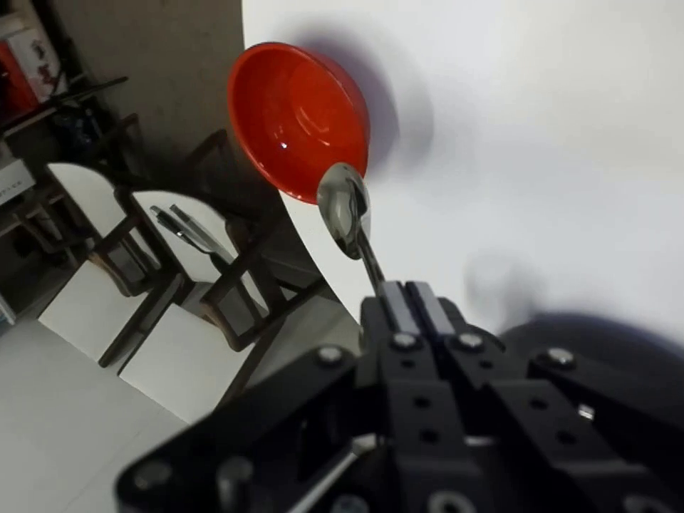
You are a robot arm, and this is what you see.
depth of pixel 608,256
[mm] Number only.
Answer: 450
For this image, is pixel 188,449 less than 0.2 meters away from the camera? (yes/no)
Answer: Yes
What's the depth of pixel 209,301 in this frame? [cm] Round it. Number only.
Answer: 126
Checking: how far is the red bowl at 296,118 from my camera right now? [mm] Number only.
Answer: 548
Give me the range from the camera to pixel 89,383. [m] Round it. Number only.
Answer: 1.80
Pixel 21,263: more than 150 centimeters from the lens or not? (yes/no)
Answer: Yes
